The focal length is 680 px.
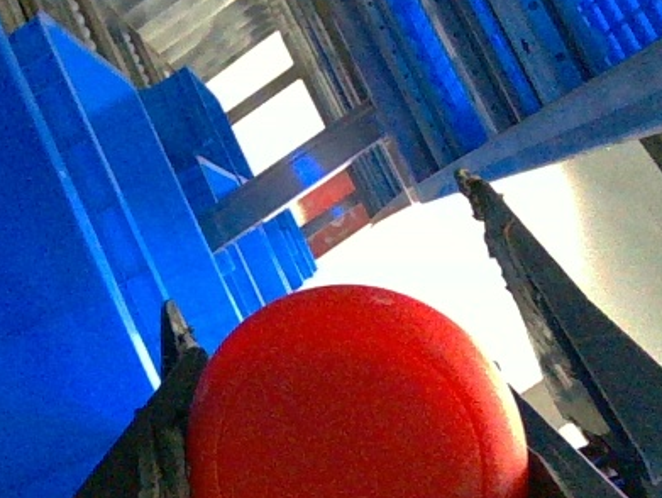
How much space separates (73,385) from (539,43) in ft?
1.295

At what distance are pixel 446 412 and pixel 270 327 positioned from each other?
0.81 inches

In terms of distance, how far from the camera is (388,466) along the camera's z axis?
2.80 inches

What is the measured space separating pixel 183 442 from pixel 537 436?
3.9 cm

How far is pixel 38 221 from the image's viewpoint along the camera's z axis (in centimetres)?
48.3

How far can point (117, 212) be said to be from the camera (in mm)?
637

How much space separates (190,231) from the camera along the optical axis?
0.957 metres

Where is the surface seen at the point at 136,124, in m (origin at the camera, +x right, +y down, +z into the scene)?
(-0.286, -0.183, 0.966)

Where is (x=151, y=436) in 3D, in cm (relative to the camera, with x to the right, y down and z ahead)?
(-2.1, 2.1, 7.6)

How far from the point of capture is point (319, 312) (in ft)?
0.243

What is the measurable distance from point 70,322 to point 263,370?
450mm

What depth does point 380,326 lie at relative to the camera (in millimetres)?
73

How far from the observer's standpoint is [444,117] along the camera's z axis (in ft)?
2.887

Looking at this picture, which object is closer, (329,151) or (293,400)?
(293,400)

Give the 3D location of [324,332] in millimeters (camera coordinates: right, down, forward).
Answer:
(-1, 9, 73)

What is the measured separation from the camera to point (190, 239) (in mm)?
955

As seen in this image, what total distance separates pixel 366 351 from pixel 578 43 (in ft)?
1.346

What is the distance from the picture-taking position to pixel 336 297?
0.247 feet

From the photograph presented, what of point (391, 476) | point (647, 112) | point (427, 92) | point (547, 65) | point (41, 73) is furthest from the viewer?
point (427, 92)

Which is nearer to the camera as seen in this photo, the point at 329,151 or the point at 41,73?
the point at 41,73

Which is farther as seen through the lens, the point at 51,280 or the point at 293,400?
the point at 51,280

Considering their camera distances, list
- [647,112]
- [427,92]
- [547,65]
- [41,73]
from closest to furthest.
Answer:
[647,112]
[547,65]
[41,73]
[427,92]
